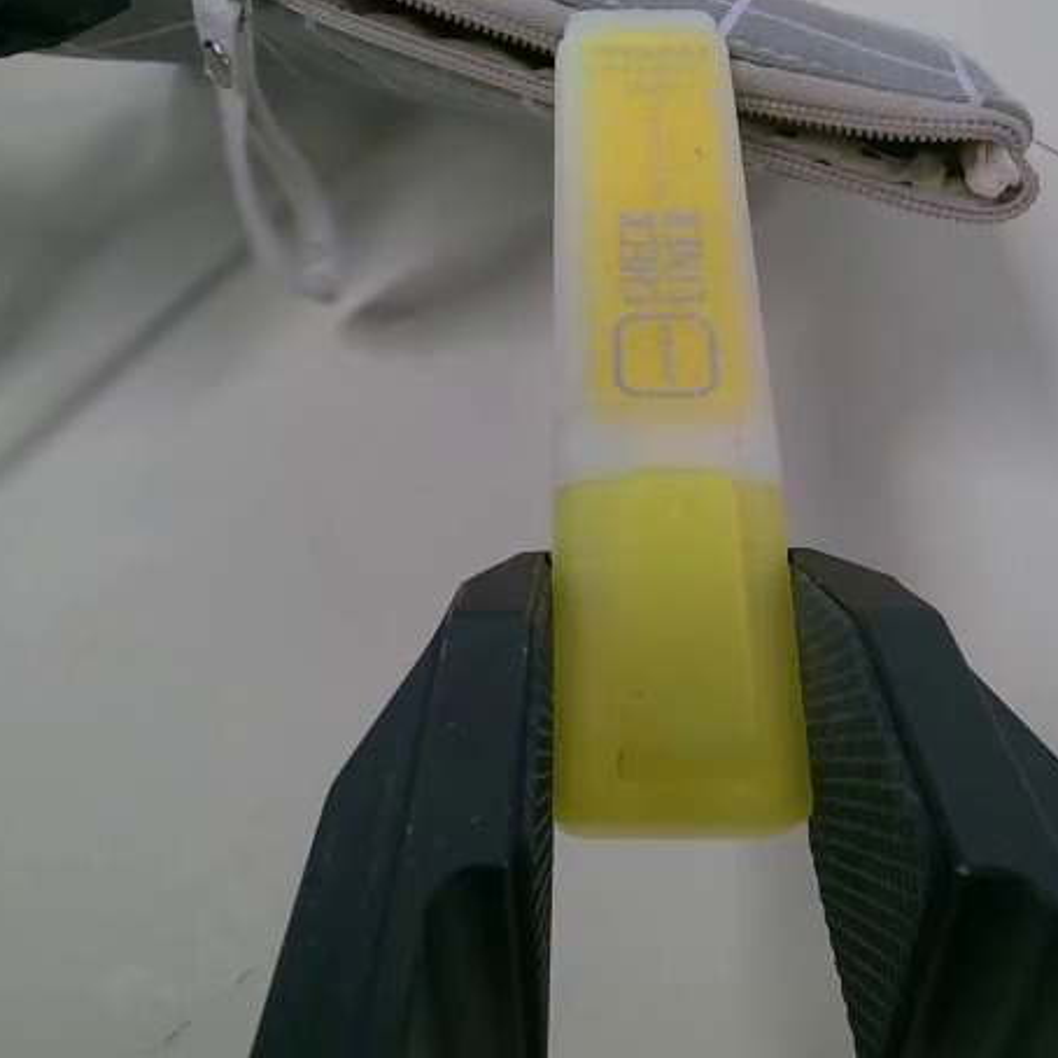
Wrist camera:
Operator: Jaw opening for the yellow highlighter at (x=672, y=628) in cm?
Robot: 2.4 centimetres
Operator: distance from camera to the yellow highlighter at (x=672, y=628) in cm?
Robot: 9.0 centimetres
